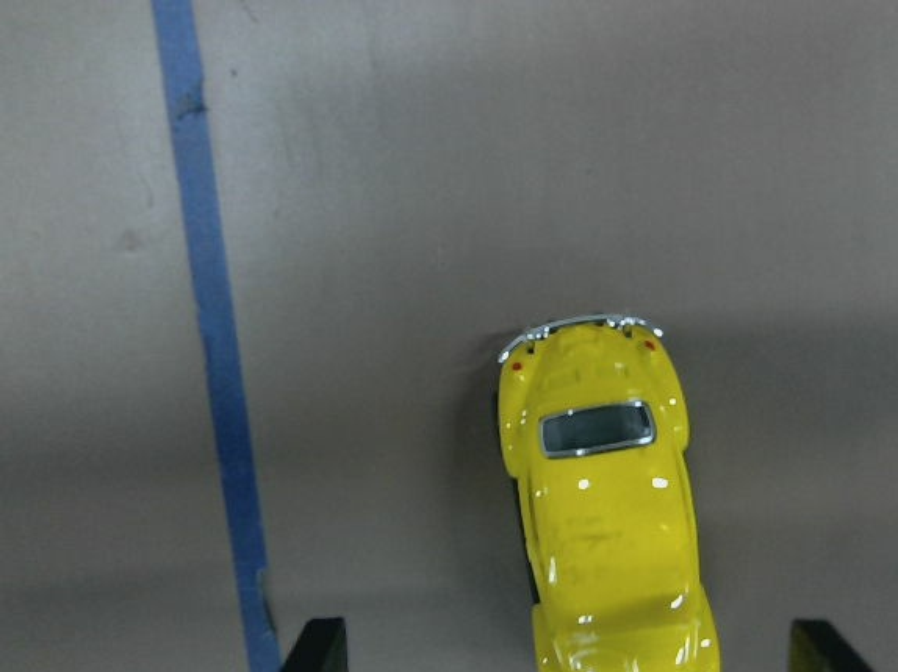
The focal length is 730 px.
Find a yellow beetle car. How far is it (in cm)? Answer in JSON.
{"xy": [592, 418], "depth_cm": 16.7}
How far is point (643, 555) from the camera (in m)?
0.17
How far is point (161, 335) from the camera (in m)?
0.20
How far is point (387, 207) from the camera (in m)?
0.19
